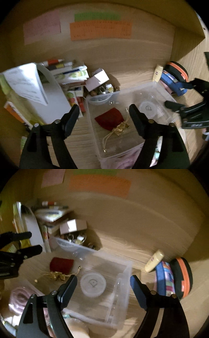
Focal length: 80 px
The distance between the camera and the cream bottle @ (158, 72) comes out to 0.34 m.
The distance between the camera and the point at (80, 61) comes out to 0.26 m.
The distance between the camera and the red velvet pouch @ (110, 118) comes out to 0.23 m.
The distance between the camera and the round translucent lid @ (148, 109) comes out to 0.22 m.
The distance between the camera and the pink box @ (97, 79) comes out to 0.23 m.
